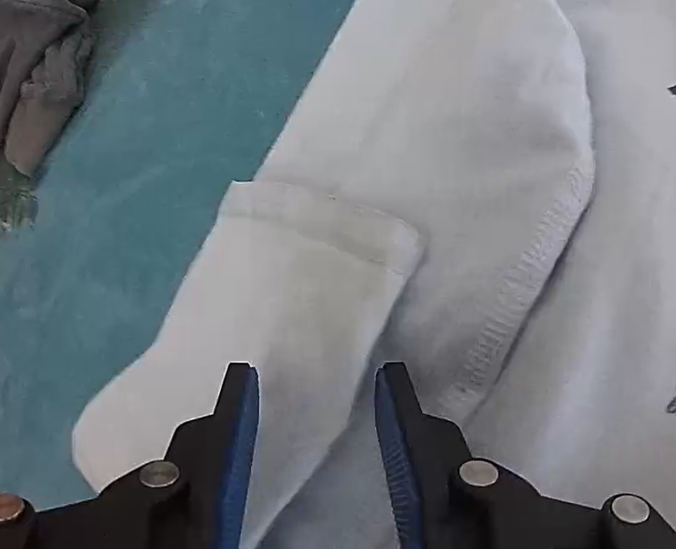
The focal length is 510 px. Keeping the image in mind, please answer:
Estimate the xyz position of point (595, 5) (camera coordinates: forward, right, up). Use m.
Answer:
(0.125, 0.079, 0.080)

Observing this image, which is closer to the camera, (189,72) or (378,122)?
(378,122)

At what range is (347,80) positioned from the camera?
0.547ft

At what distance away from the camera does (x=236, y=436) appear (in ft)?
0.302

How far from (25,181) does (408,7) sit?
0.868ft

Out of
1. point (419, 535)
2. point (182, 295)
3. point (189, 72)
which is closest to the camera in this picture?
point (419, 535)

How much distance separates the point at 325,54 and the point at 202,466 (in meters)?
0.161

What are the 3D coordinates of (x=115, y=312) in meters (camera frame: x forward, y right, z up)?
(0.195, -0.091, -0.016)

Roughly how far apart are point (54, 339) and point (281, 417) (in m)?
0.145

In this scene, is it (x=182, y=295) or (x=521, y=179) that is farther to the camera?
(x=182, y=295)

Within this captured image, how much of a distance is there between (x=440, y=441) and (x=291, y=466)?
0.047m

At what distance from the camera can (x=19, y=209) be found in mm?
275

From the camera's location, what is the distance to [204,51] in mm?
232

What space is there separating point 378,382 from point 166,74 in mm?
206

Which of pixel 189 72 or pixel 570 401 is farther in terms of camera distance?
pixel 189 72

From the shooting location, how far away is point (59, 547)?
0.064 metres

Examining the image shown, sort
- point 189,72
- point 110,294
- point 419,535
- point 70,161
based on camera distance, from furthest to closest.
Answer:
1. point 70,161
2. point 189,72
3. point 110,294
4. point 419,535

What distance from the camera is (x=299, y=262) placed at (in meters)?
0.141

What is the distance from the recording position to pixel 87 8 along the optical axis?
0.340 metres

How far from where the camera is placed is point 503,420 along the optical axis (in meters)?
0.106

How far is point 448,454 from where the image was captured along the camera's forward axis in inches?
3.41

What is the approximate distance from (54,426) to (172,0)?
25.4cm

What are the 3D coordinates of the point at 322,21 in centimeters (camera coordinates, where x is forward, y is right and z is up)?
(19.7, -0.6, 10.7)
